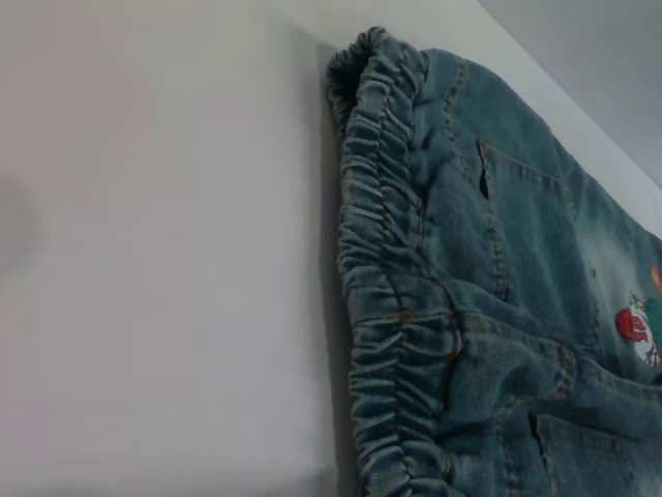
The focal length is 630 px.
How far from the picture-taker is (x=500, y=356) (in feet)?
0.87

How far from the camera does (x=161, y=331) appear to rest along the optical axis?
0.626 feet

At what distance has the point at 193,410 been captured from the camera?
0.19 m

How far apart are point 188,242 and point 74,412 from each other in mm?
66

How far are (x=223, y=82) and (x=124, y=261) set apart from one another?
0.308 ft

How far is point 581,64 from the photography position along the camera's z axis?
0.56 metres

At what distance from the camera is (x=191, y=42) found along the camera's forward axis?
242 mm

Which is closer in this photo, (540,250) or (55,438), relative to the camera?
(55,438)

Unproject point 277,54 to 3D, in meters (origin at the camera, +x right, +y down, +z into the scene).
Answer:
(-0.022, -0.089, 0.281)

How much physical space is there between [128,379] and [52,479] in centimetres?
3.2

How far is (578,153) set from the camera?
1.833 ft

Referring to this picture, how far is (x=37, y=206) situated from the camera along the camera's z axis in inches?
6.90

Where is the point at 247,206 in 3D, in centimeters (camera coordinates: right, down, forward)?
(-2.9, -1.8, 23.5)

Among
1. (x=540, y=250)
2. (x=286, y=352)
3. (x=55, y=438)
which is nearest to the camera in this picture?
(x=55, y=438)

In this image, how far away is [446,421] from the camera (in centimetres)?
25.3

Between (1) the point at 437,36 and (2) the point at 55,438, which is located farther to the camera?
(1) the point at 437,36

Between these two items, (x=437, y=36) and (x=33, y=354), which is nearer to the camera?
(x=33, y=354)

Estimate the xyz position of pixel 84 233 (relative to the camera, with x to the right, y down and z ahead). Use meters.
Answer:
(-0.070, -0.006, 0.183)

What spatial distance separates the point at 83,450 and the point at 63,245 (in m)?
0.06

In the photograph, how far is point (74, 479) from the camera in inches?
6.25

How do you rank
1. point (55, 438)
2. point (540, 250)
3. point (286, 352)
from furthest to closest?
point (540, 250) → point (286, 352) → point (55, 438)

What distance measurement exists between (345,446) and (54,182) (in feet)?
0.44

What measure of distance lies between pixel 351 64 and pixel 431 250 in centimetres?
9.8
